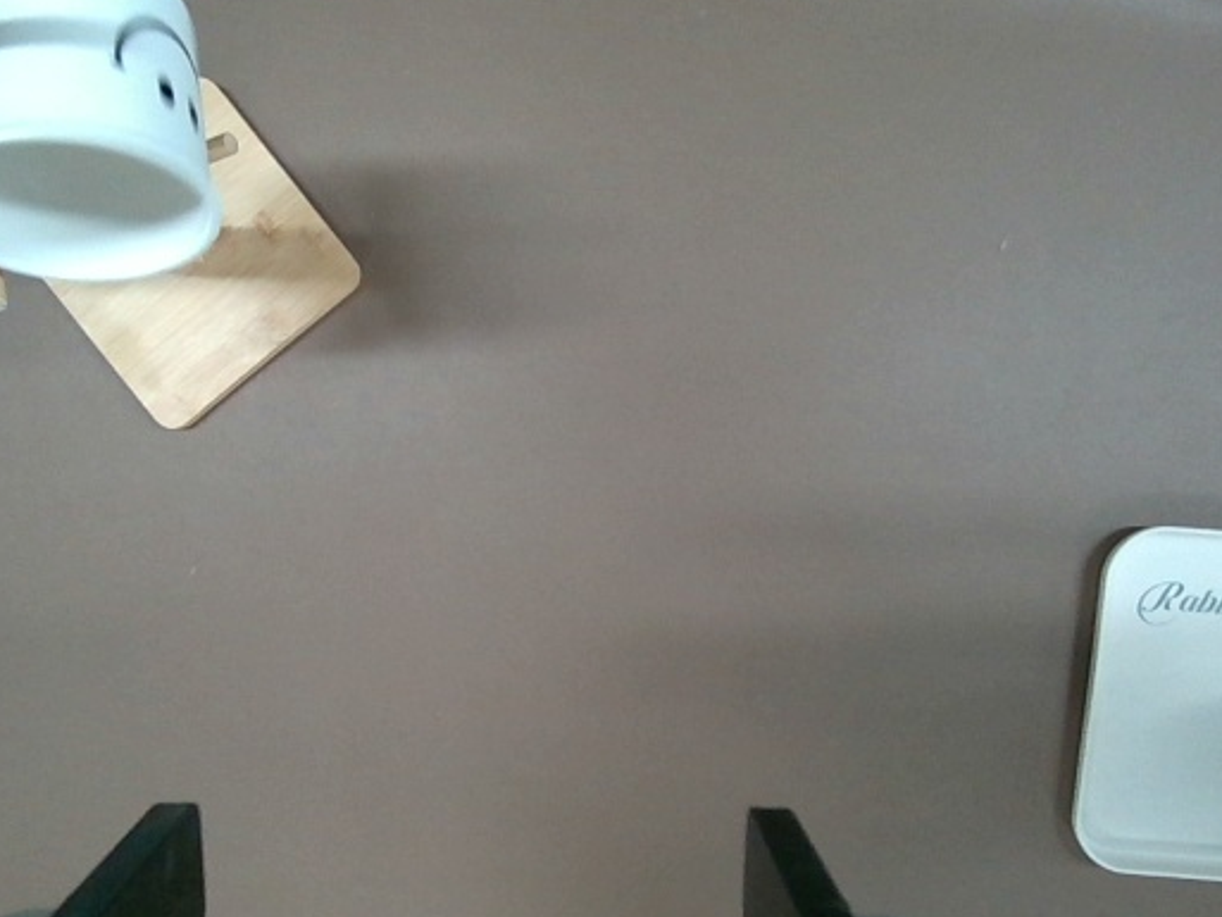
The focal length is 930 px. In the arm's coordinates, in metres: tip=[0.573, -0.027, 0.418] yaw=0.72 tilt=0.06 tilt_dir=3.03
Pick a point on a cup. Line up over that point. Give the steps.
Cup: at (65, 170)
Spot straight below the gripper: (542, 574)
Error right in the image ≈ -0.150 m
Error up in the image ≈ 0.172 m
Image right, in the arm's axes = (cos(yaw), sin(yaw)) = (cos(0.72), sin(0.72)) = (0.752, 0.659)
Image up, in the arm's axes = (-sin(yaw), cos(yaw)) = (-0.659, 0.752)
Move = error right × image right + error up × image up = -0.150 × (0.752, 0.659) + 0.172 × (-0.659, 0.752) = (-0.226, 0.030) m
Target = tip + move = (0.573, -0.027) + (-0.226, 0.030) = (0.347, 0.003) m
Distance to move = √((-0.226)² + 0.030²) = 0.228 m
Lined up before moving (within 0.02 m)? 0.228 ≥ 0.02, so no
